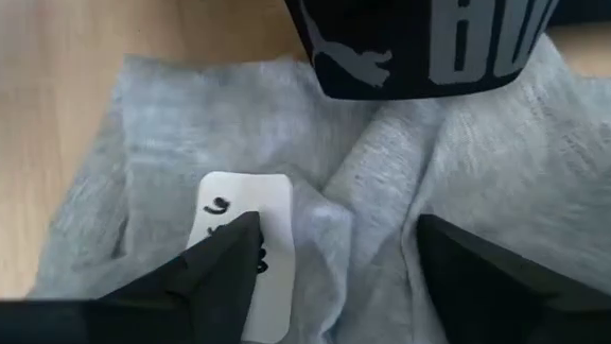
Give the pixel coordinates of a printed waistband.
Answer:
(416, 36)

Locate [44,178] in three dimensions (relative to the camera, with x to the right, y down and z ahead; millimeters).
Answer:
(-83, 2, 109)

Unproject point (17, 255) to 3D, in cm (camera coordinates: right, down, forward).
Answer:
(-8.9, 2.6, 10.6)

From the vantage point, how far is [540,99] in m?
0.107

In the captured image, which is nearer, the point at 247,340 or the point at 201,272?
the point at 201,272

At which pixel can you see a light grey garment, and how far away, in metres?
(416, 174), 0.103 metres

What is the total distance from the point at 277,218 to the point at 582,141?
0.097m

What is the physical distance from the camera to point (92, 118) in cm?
11.2

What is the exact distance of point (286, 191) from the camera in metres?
0.106

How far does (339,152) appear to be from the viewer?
11.2 centimetres

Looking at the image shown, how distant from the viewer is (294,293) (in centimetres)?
10.3

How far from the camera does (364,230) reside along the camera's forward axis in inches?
3.95

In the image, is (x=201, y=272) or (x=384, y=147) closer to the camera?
(x=201, y=272)

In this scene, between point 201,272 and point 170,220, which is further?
point 170,220

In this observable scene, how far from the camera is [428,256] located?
0.318ft

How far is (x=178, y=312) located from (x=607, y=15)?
0.150 m

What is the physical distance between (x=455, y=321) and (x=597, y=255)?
0.162ft

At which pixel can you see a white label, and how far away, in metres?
(277, 254), 0.105 metres

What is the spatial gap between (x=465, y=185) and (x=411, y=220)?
20 millimetres

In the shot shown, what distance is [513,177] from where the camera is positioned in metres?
0.104
